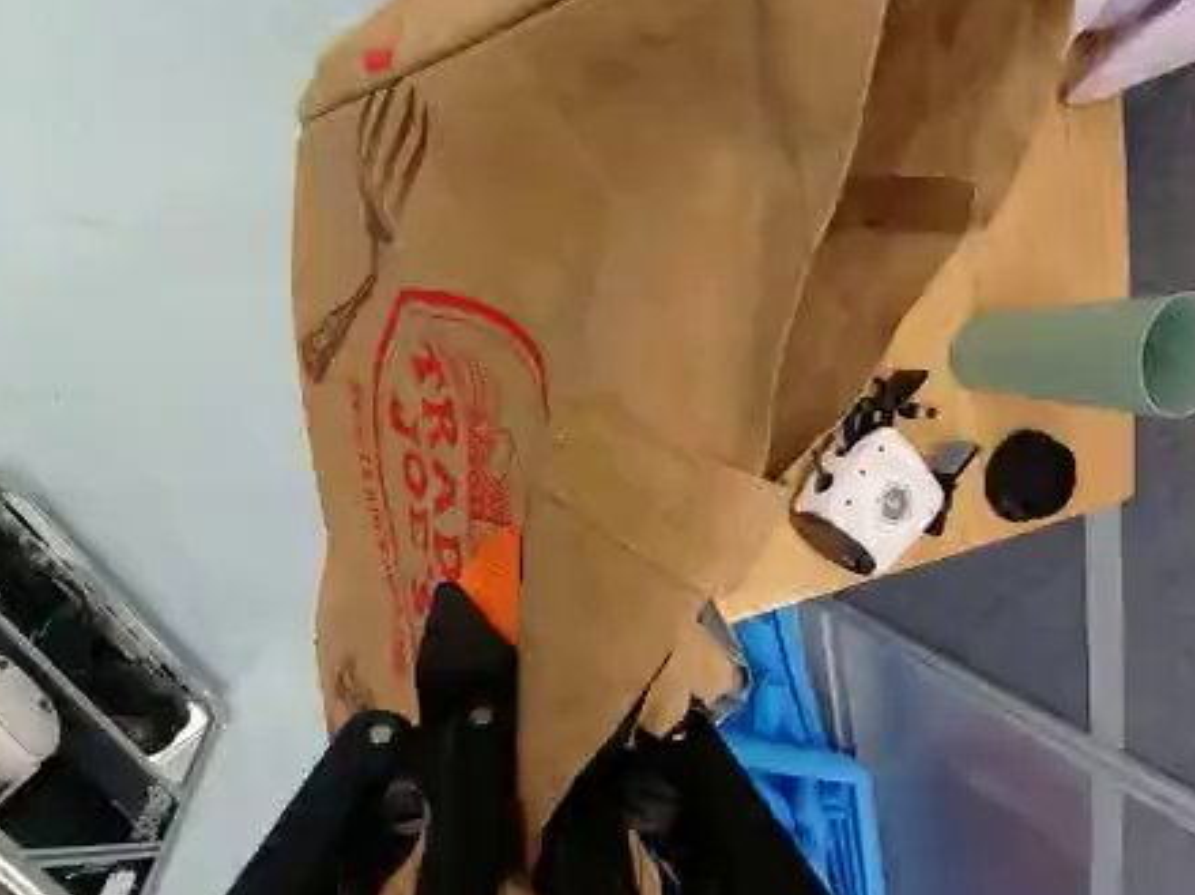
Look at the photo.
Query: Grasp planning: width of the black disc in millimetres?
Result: 88
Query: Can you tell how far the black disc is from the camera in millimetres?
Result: 628
